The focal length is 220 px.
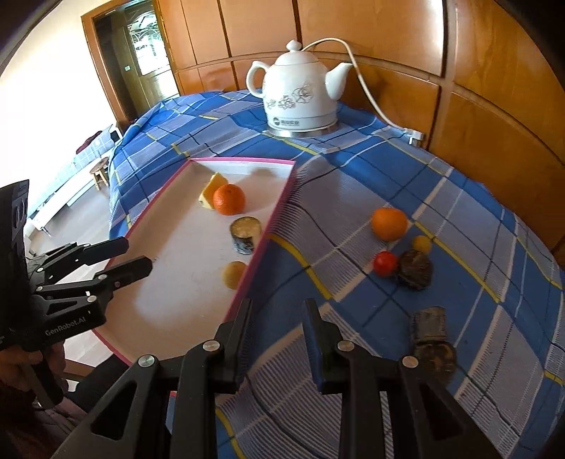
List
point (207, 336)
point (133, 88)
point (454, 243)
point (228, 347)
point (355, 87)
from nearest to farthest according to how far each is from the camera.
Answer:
1. point (228, 347)
2. point (207, 336)
3. point (454, 243)
4. point (355, 87)
5. point (133, 88)

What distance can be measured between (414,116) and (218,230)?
444 millimetres

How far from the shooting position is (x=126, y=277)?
0.455 ft

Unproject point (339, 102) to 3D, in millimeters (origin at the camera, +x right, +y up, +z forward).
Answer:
(159, 373, 454)

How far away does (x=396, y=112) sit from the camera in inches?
13.96

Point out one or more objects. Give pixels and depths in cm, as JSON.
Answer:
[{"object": "checked cloth", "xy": [459, 219], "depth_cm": 23.2}]

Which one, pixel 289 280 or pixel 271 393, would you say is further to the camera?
pixel 289 280

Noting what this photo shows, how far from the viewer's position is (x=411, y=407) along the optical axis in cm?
4.4

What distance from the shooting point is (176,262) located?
24.0cm

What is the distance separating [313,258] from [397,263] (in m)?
0.087

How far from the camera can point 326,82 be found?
0.300m

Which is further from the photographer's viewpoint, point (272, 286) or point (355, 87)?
point (355, 87)

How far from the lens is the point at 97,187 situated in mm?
1486

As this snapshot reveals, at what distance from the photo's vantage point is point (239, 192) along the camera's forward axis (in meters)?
0.253

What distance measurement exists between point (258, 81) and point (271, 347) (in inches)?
32.43

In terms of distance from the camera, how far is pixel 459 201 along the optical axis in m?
0.250

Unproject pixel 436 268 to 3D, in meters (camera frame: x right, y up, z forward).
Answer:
(0.184, -0.025, 0.201)

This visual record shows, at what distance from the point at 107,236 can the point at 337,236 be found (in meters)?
1.567
